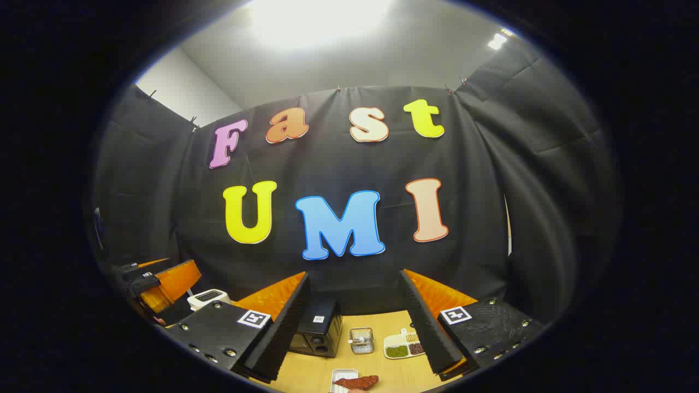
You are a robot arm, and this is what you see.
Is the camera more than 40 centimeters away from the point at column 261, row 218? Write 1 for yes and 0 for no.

1

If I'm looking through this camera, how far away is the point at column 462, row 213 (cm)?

65.1

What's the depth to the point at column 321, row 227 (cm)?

69.4

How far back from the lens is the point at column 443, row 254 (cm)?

64.8

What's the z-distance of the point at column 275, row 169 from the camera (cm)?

72.4

